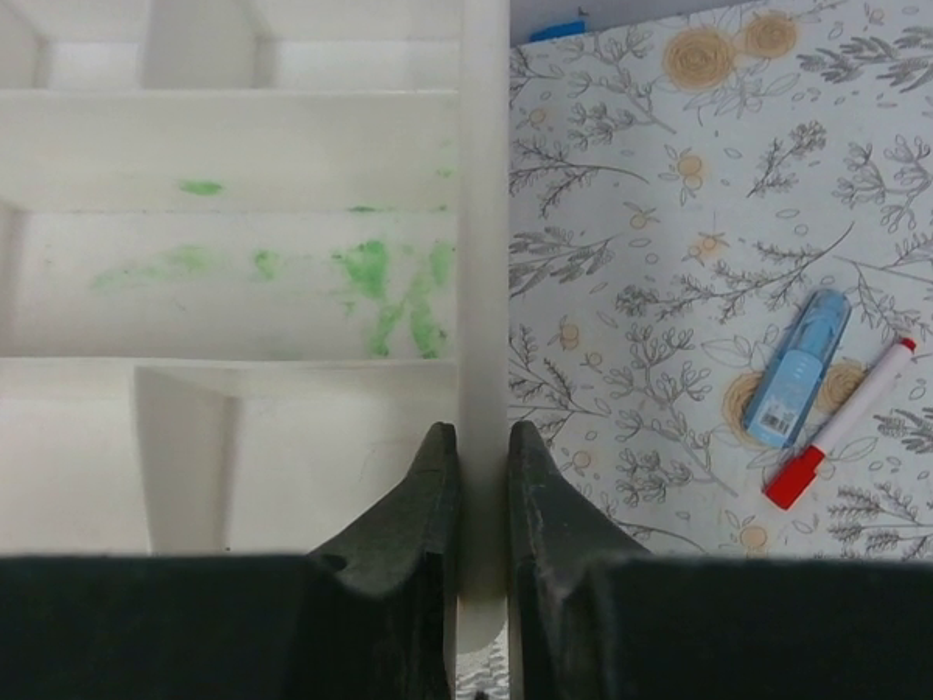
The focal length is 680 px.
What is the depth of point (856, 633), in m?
0.031
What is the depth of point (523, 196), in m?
0.393
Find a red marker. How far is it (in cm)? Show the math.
Location: (862, 394)
Edges: (774, 501), (912, 340)
Span in the image = √((912 - 774)² + (501 - 340)²) = 212 px
Actual span ≈ 10.6 cm
Depth = focal length × actual span / span in the image = 680 × 10.6 / 212 = 34.0 cm
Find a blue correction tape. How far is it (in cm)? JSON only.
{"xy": [795, 367], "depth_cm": 33.6}
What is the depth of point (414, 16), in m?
0.183
